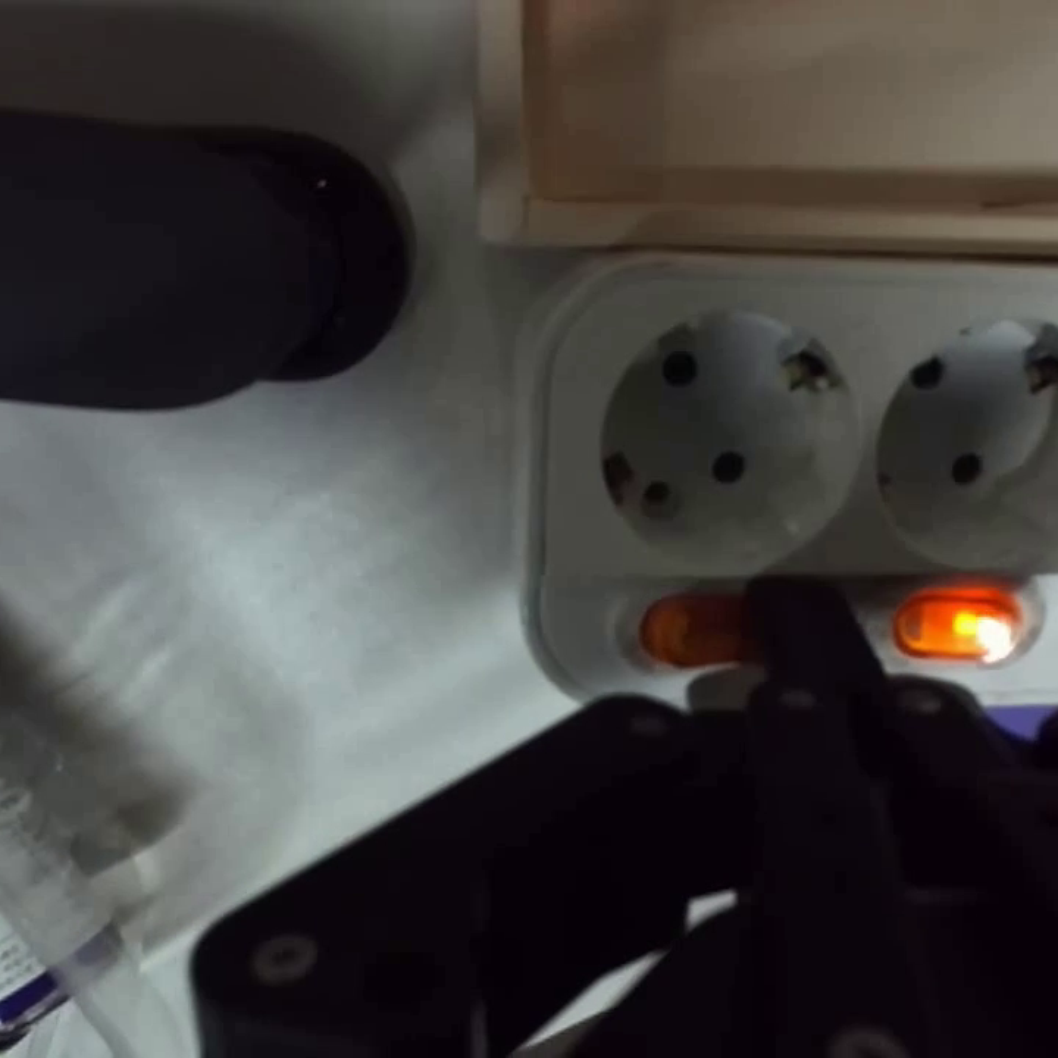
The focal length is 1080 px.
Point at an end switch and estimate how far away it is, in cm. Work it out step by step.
Pixel: (684, 628)
Opposite edges: (690, 594), (698, 667)
Size in pixels = sqrt((698 - 690)^2 + (667 - 594)^2) = 73 px
Physical size: about 1.2 cm
Depth = focal length * physical size / size in pixels = 1080 * 1.2 / 73 = 17.8 cm
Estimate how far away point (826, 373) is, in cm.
16.5
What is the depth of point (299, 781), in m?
0.21
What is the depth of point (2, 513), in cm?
18.8
